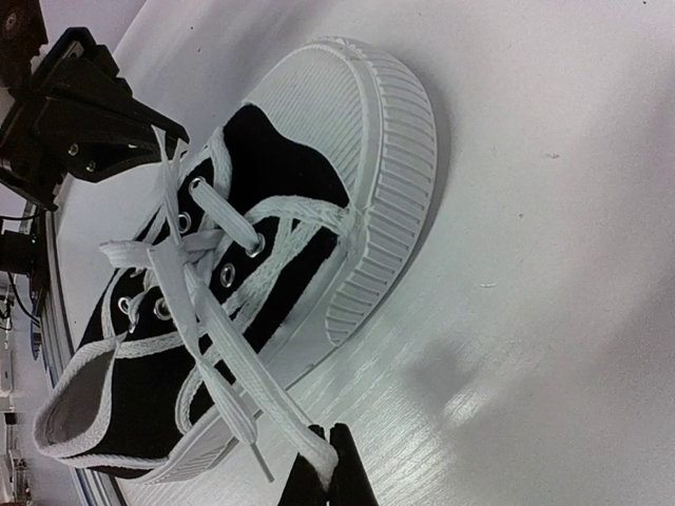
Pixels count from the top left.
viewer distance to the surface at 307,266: 109 mm.
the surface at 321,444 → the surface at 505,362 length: 66 mm.
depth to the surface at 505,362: 106 mm.
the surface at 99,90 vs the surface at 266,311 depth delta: 34 mm.
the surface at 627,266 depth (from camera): 88 mm.
